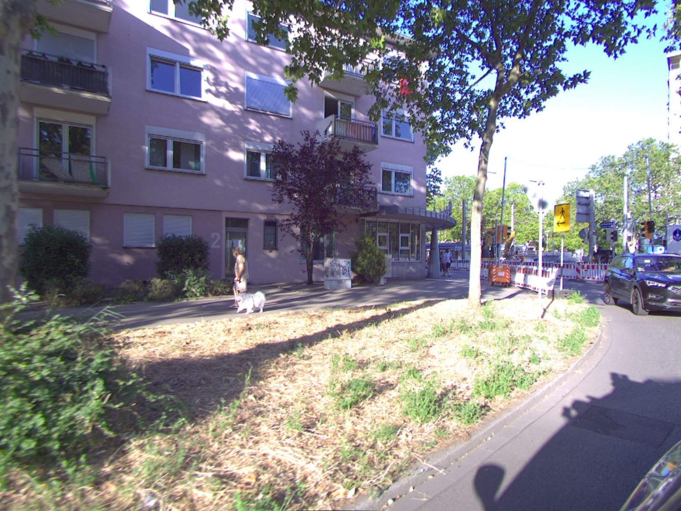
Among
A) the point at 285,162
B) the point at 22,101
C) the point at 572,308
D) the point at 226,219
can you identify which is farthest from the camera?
the point at 226,219

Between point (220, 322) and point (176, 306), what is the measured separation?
296cm

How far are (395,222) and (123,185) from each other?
12595 mm

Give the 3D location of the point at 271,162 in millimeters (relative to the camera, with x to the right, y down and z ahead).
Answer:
(-3021, -3918, 18290)

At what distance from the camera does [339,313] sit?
909 cm

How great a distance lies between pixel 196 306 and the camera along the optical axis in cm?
1067

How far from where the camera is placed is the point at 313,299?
12.6 metres

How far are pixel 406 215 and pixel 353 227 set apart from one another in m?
2.65

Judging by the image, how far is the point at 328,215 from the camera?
1693 cm

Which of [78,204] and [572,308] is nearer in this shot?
[572,308]

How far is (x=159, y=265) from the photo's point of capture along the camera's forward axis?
14093 millimetres

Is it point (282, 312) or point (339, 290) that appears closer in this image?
point (282, 312)

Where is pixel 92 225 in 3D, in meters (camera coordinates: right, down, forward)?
(-8.54, -1.02, 14.38)

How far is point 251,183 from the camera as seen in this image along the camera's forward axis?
57.0ft

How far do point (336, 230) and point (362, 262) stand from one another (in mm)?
1809

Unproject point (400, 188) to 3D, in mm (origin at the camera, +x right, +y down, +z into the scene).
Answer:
(3132, -3432, 22280)

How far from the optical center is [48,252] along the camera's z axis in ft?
38.3

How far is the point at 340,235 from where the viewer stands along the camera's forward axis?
19788 mm

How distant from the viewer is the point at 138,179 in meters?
15.1

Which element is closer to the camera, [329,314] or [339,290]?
[329,314]

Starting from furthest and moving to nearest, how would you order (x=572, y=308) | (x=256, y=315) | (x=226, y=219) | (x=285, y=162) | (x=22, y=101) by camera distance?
(x=226, y=219) → (x=285, y=162) → (x=572, y=308) → (x=256, y=315) → (x=22, y=101)

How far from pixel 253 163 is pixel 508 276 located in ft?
43.4

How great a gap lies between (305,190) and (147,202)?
5.77 meters
